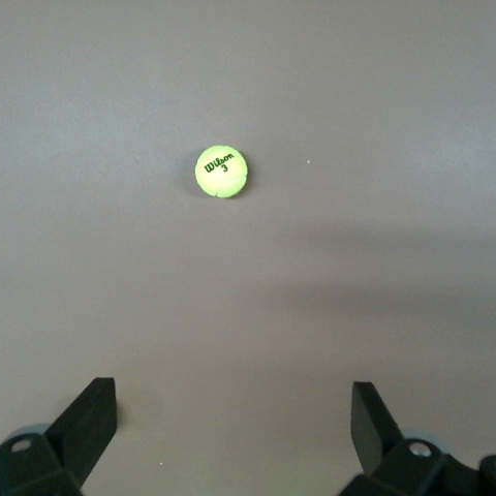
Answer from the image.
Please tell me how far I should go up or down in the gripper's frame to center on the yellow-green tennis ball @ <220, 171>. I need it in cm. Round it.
14 centimeters up
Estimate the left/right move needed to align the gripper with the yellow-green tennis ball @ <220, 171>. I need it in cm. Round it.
4 centimeters left
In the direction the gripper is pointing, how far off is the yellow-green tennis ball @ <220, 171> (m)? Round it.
Approx. 0.36 meters
